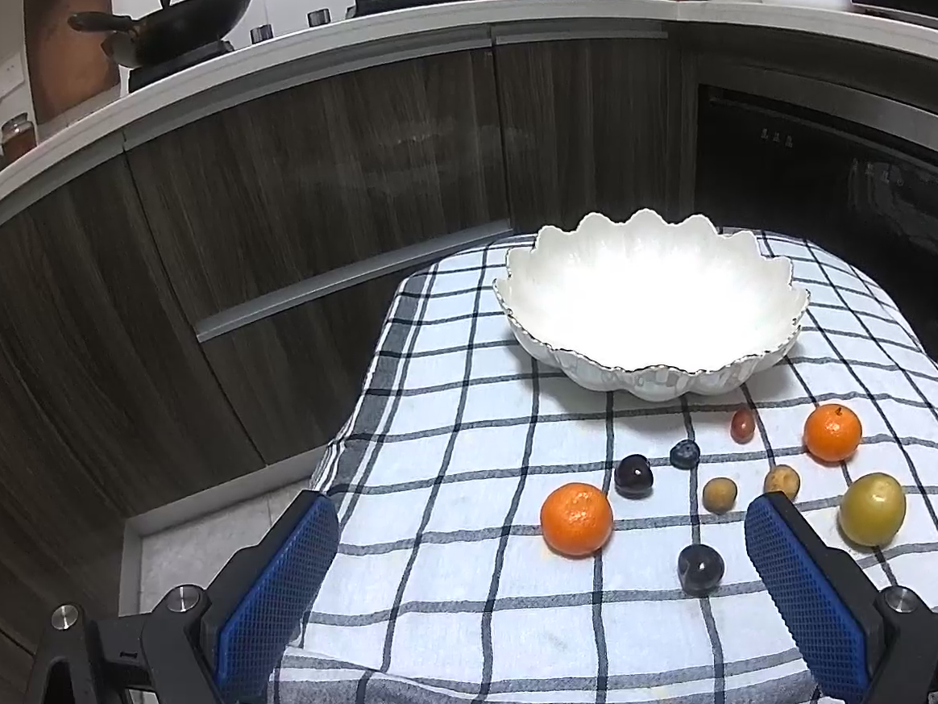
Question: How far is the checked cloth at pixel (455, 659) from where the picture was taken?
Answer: 23.5 centimeters

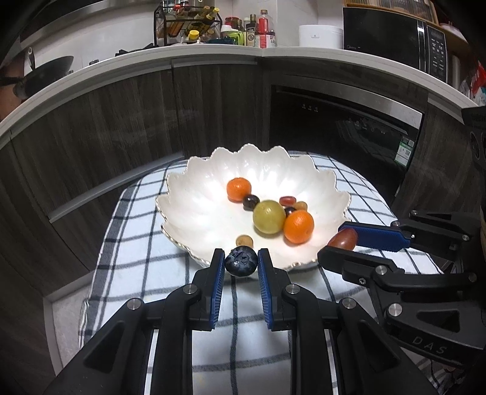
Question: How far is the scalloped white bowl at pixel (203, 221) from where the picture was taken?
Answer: 29.4 centimeters

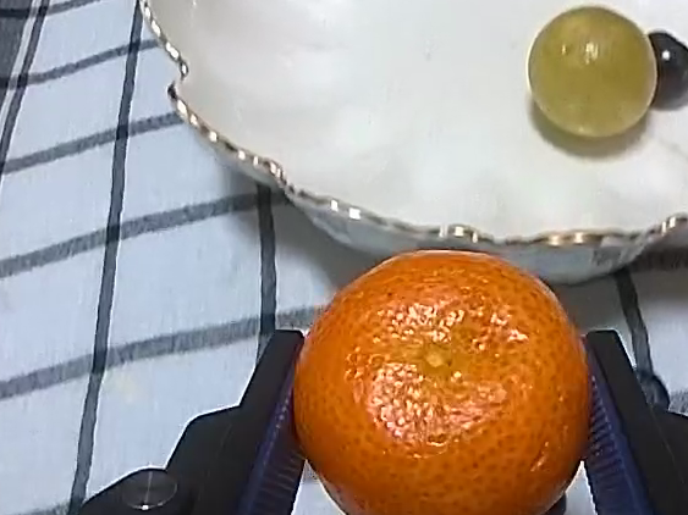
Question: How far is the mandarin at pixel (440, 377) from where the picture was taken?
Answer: 9.2 centimeters

